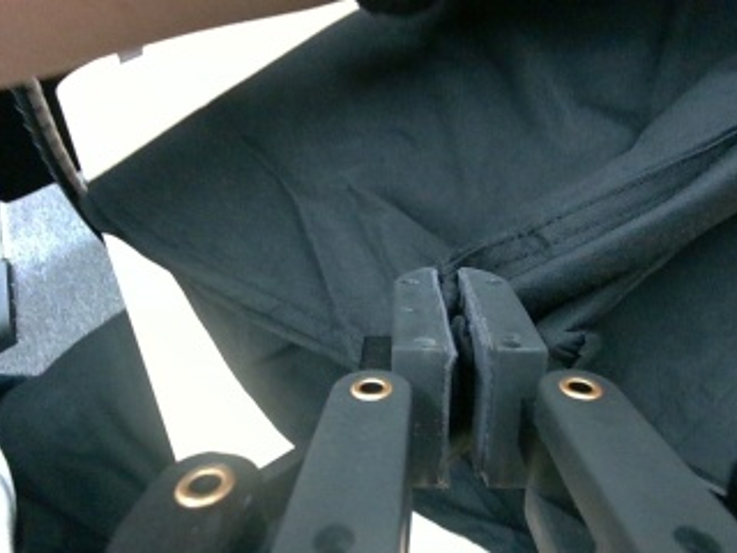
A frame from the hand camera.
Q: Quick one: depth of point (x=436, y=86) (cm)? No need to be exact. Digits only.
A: 25
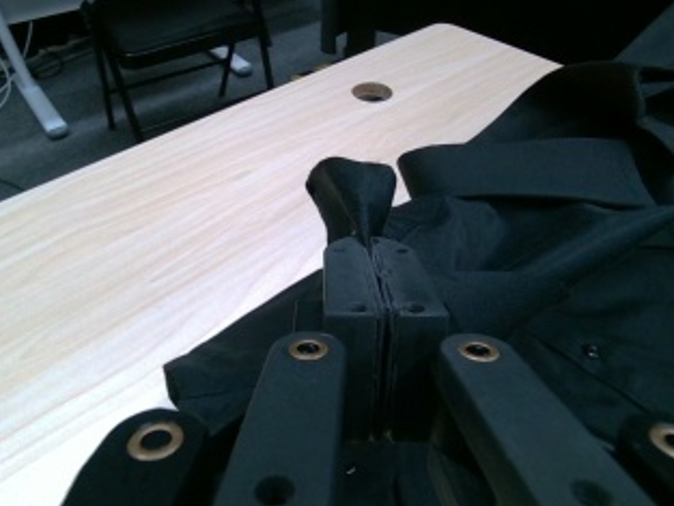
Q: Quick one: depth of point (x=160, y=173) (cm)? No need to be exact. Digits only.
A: 45
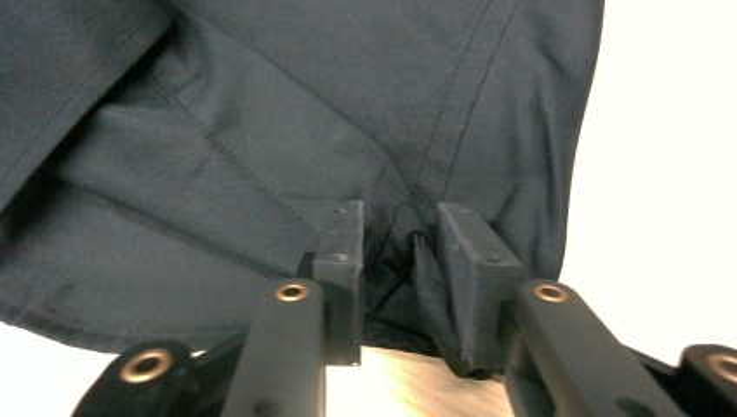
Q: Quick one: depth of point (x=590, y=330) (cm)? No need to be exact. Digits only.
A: 6
